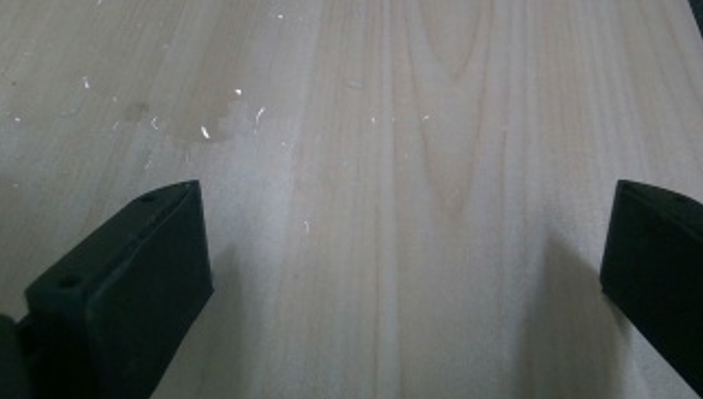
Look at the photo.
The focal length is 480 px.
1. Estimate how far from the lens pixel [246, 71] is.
roughly 12.9 cm
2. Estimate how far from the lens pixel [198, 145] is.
roughly 11.9 cm
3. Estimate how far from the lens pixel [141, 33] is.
roughly 13.5 cm
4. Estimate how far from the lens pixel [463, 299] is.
roughly 10.3 cm
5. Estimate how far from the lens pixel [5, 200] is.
roughly 11.2 cm
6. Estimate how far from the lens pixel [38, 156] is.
roughly 11.8 cm
